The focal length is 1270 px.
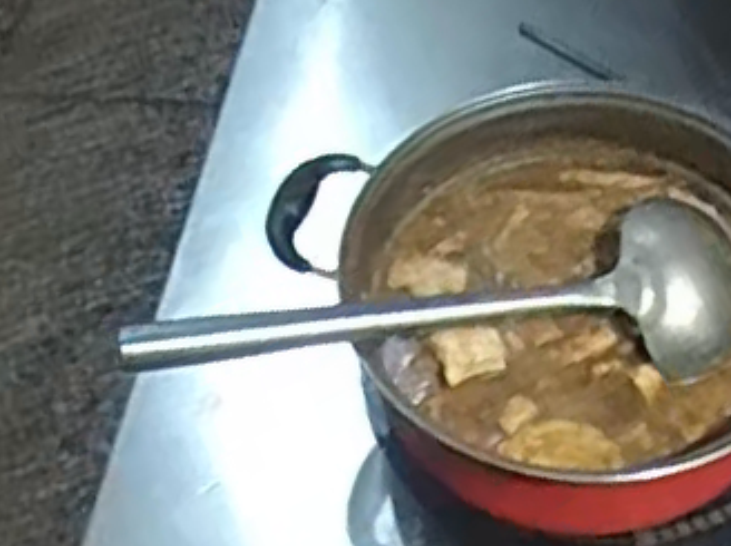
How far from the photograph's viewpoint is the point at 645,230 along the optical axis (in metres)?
0.702

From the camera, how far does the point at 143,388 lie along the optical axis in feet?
2.758

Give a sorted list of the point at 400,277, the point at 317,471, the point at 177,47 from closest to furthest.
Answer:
the point at 400,277
the point at 317,471
the point at 177,47

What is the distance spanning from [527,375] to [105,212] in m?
1.345

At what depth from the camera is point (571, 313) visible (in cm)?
69.9

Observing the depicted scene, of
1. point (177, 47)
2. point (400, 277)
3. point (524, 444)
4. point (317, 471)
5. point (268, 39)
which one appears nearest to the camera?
point (524, 444)

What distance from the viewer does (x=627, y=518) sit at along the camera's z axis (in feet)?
2.190

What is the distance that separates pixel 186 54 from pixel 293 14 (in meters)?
1.114

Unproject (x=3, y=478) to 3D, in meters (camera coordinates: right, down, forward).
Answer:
(-0.466, 0.264, 1.691)

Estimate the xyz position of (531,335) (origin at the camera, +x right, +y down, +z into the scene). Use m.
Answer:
(0.092, 0.035, 0.702)

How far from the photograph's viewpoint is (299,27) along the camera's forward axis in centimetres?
105.0

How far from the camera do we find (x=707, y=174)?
0.757m

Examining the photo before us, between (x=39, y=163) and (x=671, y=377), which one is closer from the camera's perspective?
(x=671, y=377)

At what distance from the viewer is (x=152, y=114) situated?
81.18 inches

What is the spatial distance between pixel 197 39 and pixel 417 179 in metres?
1.462

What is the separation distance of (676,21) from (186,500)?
566mm

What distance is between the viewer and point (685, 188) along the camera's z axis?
0.749 m

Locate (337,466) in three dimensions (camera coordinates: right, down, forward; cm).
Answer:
(-1.8, 13.0, 86.3)

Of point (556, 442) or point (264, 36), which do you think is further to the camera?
point (264, 36)

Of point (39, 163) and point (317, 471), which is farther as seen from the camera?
point (39, 163)

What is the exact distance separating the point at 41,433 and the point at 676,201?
1199 mm

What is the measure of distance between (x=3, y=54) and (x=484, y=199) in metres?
1.530

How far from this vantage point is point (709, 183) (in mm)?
752
